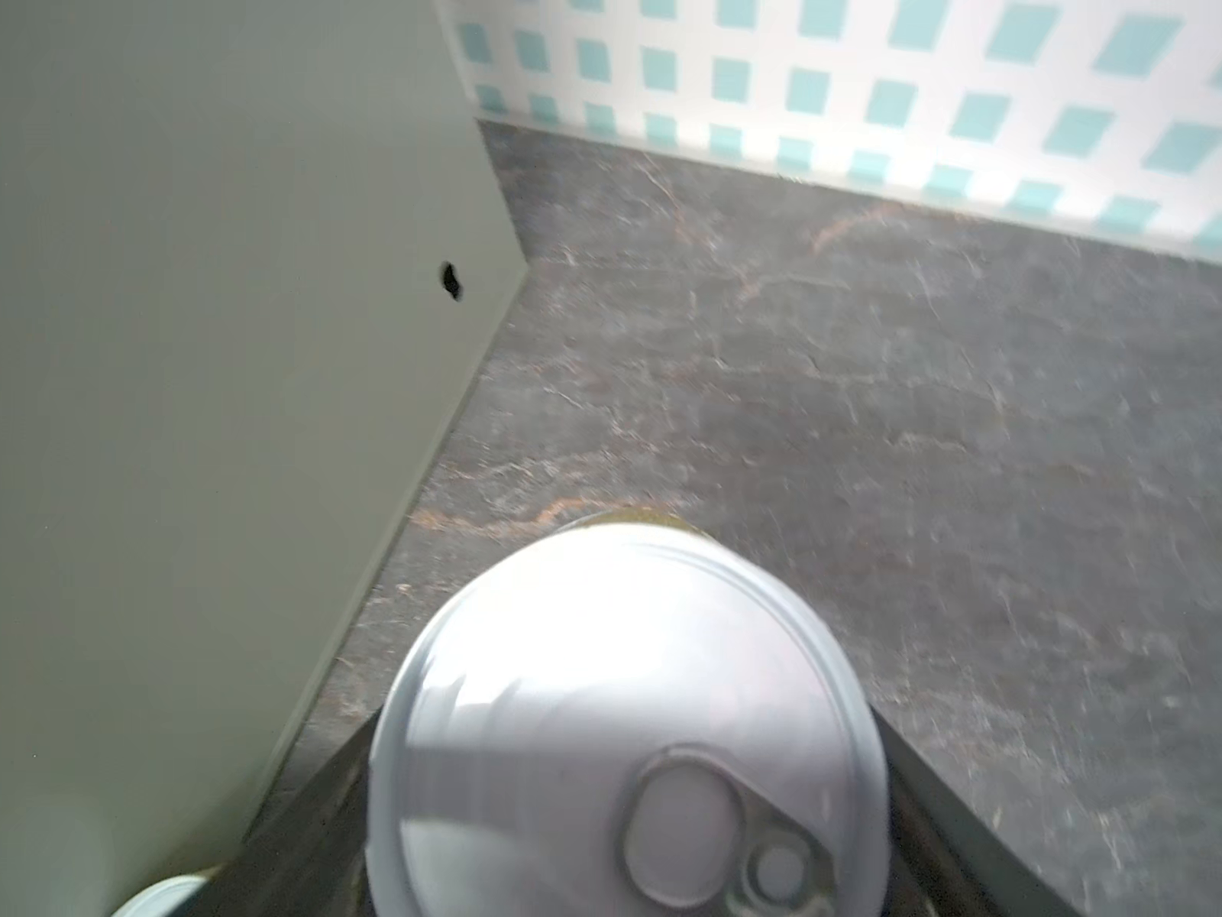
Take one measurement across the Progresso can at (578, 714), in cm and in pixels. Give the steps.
True size ≈ 7.8 cm
Edge pixels: (382, 714), (869, 714)
Apparent size = 869 - 382 = 487 px
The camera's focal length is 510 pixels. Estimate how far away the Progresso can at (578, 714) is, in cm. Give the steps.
Depth = focal length * true size / apparent size = 510 * 7.8 / 487 = 8.2 cm
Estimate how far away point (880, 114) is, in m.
0.384
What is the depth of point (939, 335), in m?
0.335
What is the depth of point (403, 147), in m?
0.249
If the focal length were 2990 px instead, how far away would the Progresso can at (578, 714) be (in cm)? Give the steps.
Depth = focal length * true size / apparent size = 2990 * 7.8 / 487 = 47.9 cm
